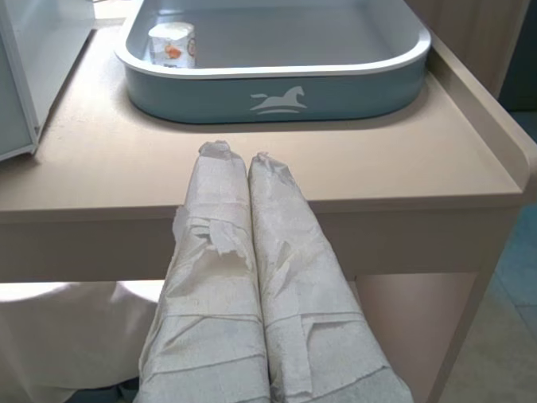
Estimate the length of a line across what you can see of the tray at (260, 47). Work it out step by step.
Physical span ~ 33.3 cm
Edges: (116, 53), (430, 41)
Span in pixels = sqrt((430 - 116)**2 + (53 - 41)**2) = 314 px
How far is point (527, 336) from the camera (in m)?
1.363
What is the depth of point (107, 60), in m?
0.672
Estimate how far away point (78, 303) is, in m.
0.720
